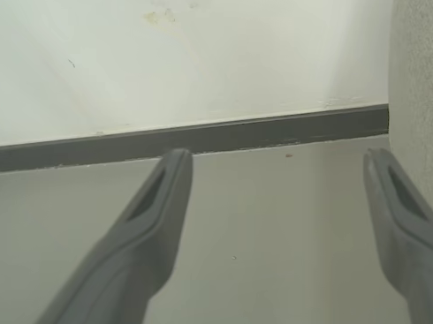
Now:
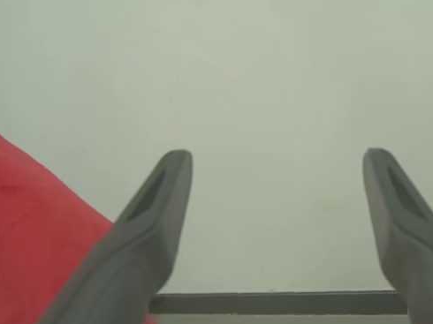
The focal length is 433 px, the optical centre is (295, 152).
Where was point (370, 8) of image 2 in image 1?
out of view
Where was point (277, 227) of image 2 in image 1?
[74, 40]
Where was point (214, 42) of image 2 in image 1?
out of view
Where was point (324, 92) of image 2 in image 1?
out of view
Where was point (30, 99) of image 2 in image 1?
out of view
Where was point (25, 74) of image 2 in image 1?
out of view
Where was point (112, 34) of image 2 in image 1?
out of view
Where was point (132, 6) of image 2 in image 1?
out of view
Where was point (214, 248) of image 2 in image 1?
out of view
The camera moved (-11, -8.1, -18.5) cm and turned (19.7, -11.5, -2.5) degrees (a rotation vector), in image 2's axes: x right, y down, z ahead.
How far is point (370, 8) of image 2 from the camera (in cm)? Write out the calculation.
Match in image 1: out of view, so can't triangulate
Depth by eye ≈ 51.4 cm
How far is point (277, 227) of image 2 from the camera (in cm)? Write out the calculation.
Match in image 1: (74, 40)
Lens distortion: small
Corrected for the turn = (74, 40) rotated by (-19.7, 11.5, 2.5) degrees = (181, 188)
Parallax in x = 181 - 277 = -96 px
Pixels from centre = 181 - 295 = -114 px
Depth = (focal length * move right - pixels from centre * move ahead) / parallax = (433 * (-11) - (-114) * (-18.5)) / (-96) = (-4763 - 2109) / (-96) = -6872 / (-96) = 71.6 cm
